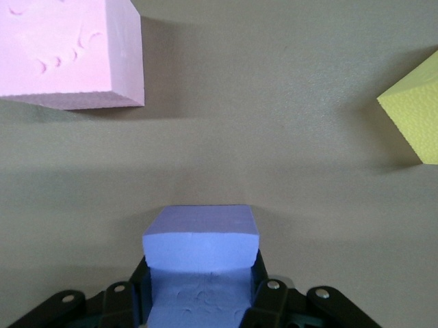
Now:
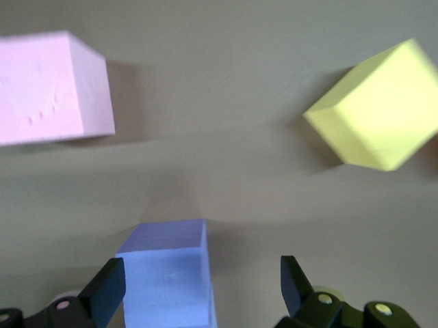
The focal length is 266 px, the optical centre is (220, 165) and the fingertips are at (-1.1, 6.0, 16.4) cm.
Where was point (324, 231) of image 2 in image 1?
[390, 246]
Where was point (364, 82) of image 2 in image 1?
out of view
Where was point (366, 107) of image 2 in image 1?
out of view
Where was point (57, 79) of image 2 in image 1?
[85, 15]
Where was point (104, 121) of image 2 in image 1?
[134, 85]
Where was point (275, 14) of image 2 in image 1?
out of view
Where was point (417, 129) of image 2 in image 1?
out of view
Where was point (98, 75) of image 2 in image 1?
[132, 27]
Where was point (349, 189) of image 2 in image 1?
[426, 196]
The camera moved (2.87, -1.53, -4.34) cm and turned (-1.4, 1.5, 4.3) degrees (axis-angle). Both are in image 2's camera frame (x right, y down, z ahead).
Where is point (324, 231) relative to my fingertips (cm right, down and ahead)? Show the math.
In image 1: (390, 246)
Lens distortion: small
Corrected for the turn = (390, 246) rotated by (1.4, -1.5, -4.3) degrees = (384, 225)
Disparity in x = 384 - 324 = 60 px
Pixels from centre = 384 - 220 = 164 px
Depth = (focal length * move right - pixels from centre * move ahead) / disparity = (266 * 2.87 - 164 * (-4.34)) / 60 = (763.42 - (-711.76)) / 60 = 1475.18 / 60 = 24.6 cm
Right of the camera = (x - centre x) * depth / focal length = (324 - 220) * 24.6 / 266 = 9.6 cm
Down from the camera = (y - centre y) * depth / focal length = (231 - 165) * 24.6 / 266 = 6.1 cm
Offset = (right, down, depth) - fingertips = (9.6, 6.1, 24.6) - (-1.1, 6.0, 16.4) = (10.7, 0.1, 8.2) cm
Between the fingers? no
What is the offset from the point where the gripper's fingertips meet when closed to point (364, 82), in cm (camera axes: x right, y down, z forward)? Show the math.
In image 1: out of view, so can't triangulate
Estimated depth ~ 17.1 cm
Right of the camera ~ 9.4 cm
Down from the camera ~ -5.4 cm
Offset = (right, down, depth) - fingertips = (9.4, -5.4, 17.1) - (-1.1, 6.0, 16.4) = (10.5, -11.4, 0.7) cm
Between the fingers? no
